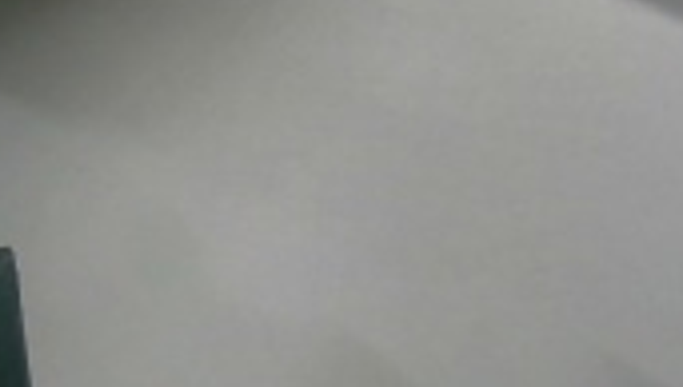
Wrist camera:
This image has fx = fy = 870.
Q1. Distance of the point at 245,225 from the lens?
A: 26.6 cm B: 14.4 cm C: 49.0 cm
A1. B

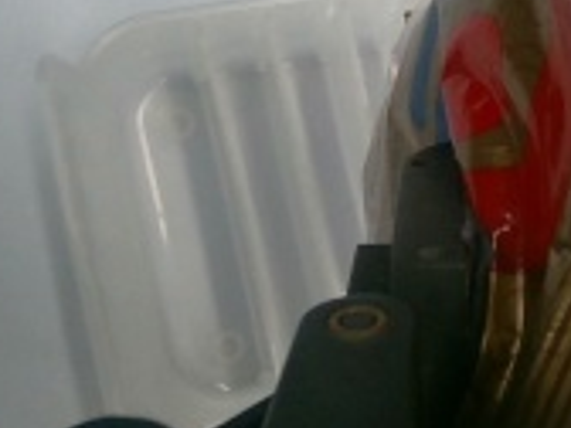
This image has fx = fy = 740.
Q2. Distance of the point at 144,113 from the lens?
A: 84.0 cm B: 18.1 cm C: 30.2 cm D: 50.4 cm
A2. C

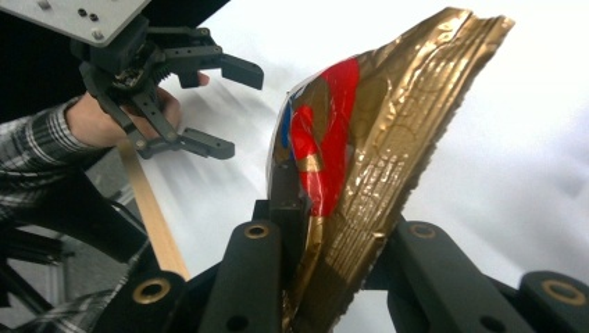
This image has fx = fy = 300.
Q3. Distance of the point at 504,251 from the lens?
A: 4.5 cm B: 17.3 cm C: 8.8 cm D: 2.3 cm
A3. B

